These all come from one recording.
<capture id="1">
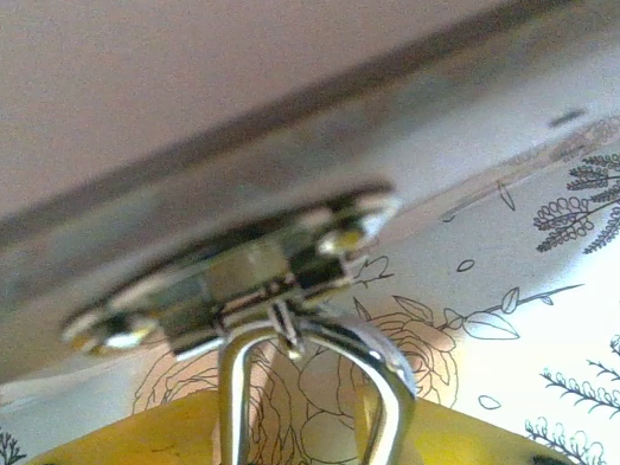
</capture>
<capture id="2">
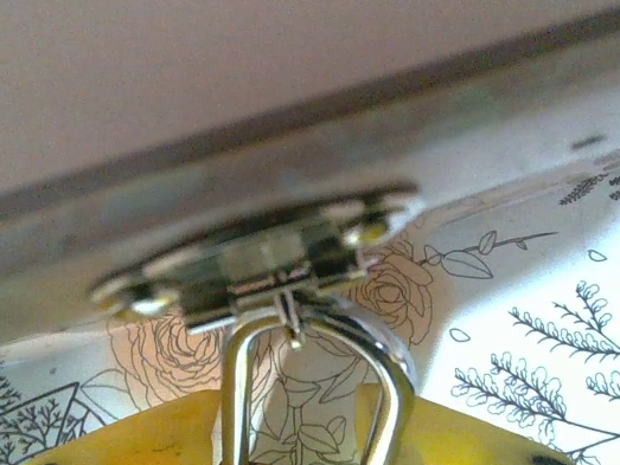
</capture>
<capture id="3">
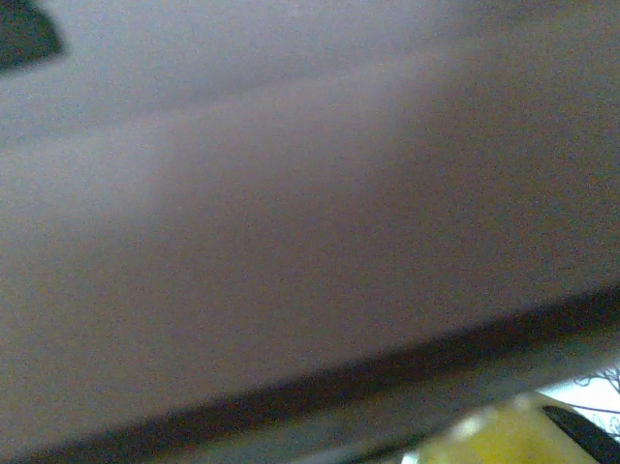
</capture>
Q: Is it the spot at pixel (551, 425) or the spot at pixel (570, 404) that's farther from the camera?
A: the spot at pixel (570, 404)
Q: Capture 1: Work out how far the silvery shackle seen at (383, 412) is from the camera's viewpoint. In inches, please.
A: about 2.7 in
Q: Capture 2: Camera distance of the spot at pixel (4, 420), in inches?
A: about 3.9 in
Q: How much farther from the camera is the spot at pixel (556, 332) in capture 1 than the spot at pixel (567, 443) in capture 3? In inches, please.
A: 1.9 in
